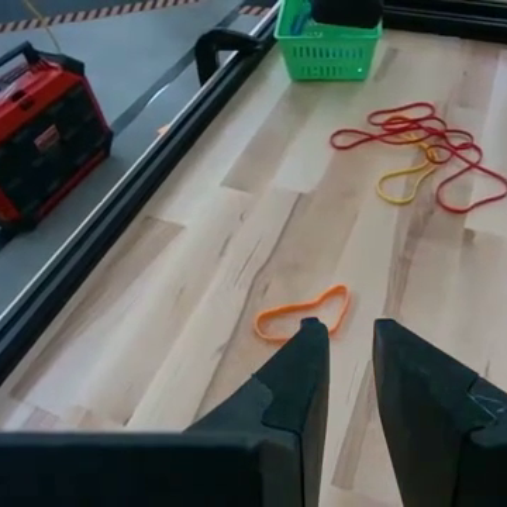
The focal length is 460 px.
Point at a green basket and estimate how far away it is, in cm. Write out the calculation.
Pixel: (328, 54)
Endpoints: (275, 32), (371, 60)
Apparent size = √((371 - 275)² + (60 - 32)²) = 100 px
Real size ≈ 10.9 cm
Depth = focal length × real size / apparent size = 460 × 10.9 / 100 = 50.1 cm
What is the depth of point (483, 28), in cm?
55.6
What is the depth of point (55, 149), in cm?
150.4
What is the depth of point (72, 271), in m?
0.344
